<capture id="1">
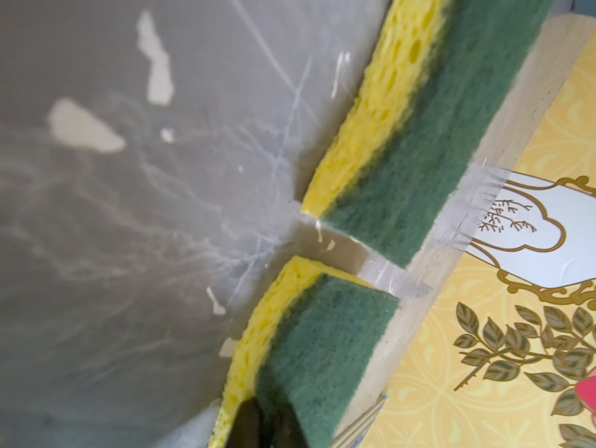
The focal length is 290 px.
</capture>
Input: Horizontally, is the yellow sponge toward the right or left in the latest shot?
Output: right
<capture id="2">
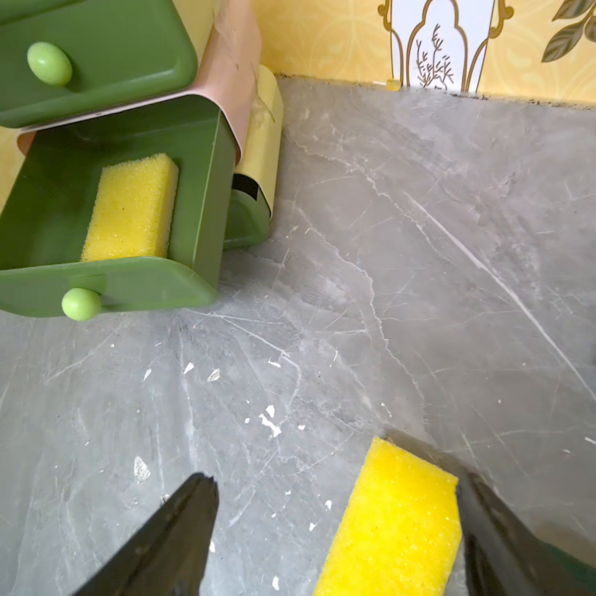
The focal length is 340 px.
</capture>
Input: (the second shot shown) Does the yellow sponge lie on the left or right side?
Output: right
